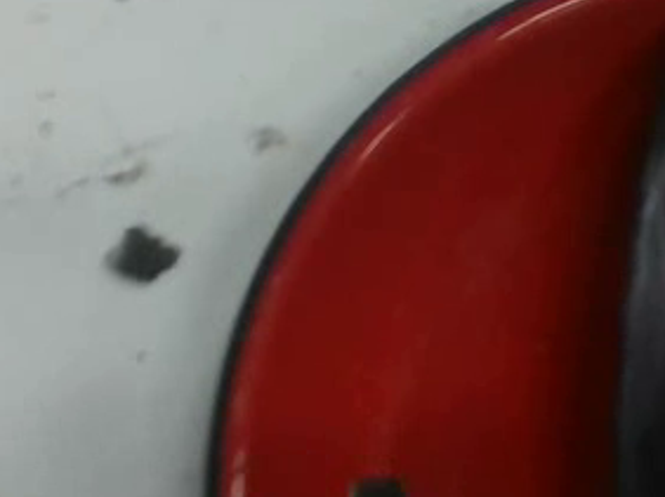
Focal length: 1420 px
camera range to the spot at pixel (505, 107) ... 13 inches
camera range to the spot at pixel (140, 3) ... 15 inches
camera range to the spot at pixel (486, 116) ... 13 inches
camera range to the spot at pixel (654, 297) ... 11 inches
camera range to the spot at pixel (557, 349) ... 13 inches
